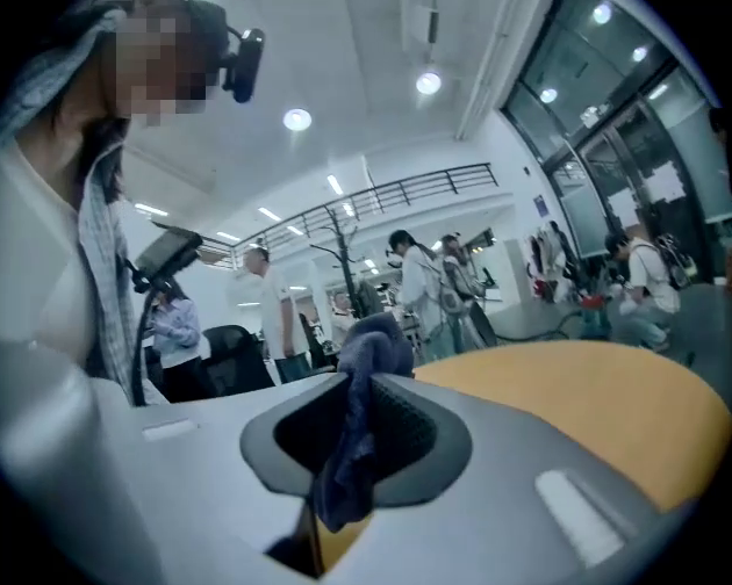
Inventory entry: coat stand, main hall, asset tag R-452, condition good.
in the picture how much farther away pixel (402,189) is than pixel (402,410)
(Unit: meters) Digits only.
Answer: 2.34
From this vantage point, how far off is pixel (493,163)? (Unit: meters) Digits only.
Answer: 1.91
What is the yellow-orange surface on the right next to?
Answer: It is next to the grey body of the gripper.
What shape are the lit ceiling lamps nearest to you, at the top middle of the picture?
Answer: Round
Pixel (372,362): less than 0.051 m from camera? True or false?
Answer: False.
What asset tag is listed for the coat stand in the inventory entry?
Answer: The coat stand's asset tag is R-452.
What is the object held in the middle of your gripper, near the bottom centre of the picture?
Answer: A dark blue cloth
If I drew a straight line from the cloth at (356,404) to pixel (493,163), how long would it be? (Unit: meters) Digits only.
Answer: 3.35
